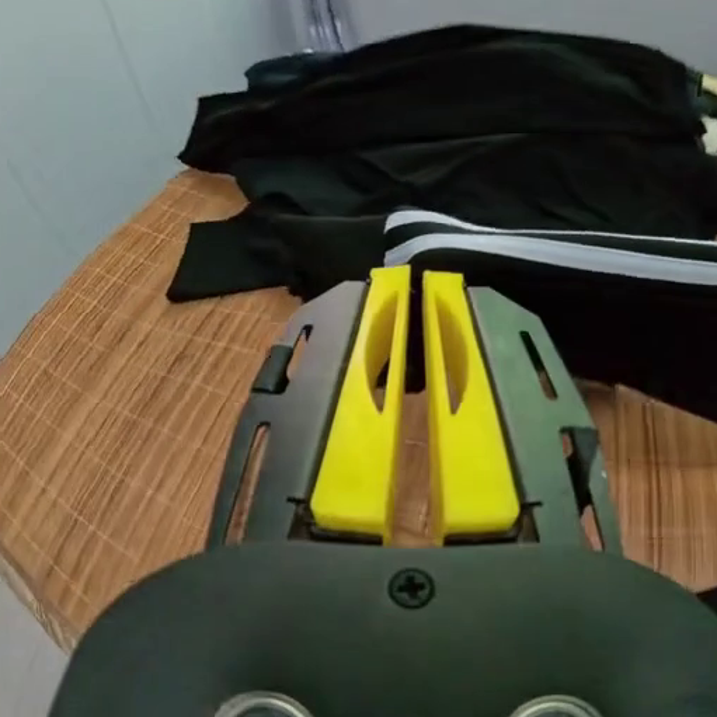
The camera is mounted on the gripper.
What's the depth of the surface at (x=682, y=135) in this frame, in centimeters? About 39.2 centimeters.
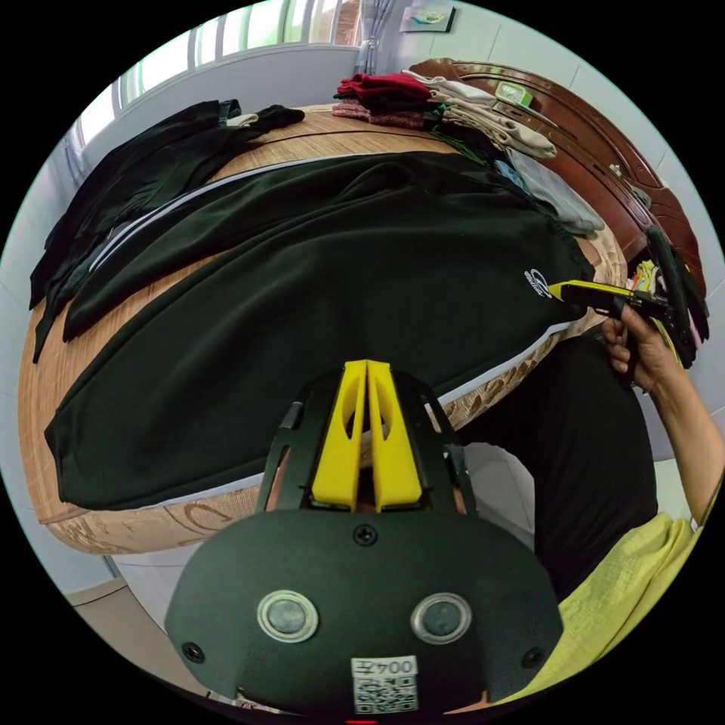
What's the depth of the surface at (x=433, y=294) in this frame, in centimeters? About 21.0 centimeters.
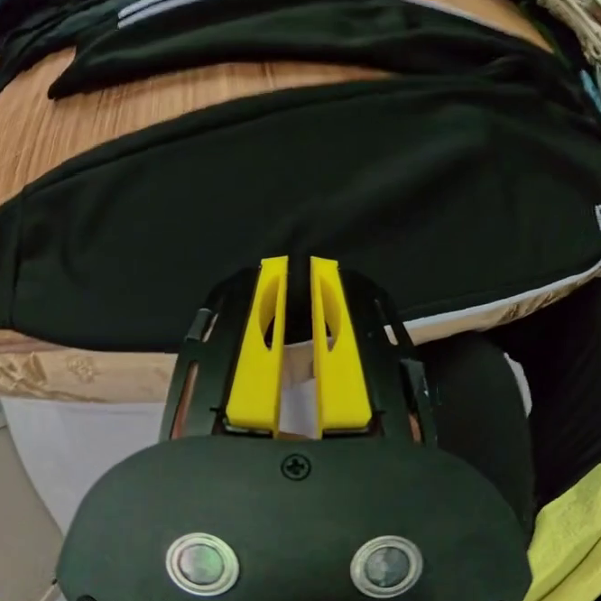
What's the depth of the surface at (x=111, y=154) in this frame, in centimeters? About 17.1 centimeters.
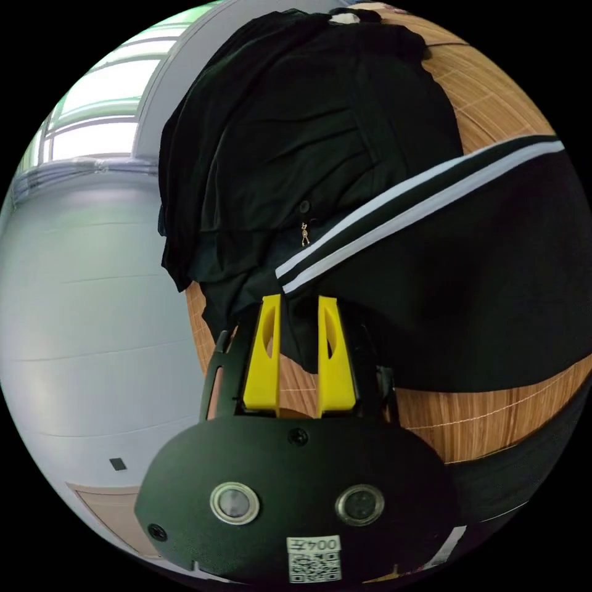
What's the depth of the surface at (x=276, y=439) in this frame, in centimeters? About 4.5 centimeters.
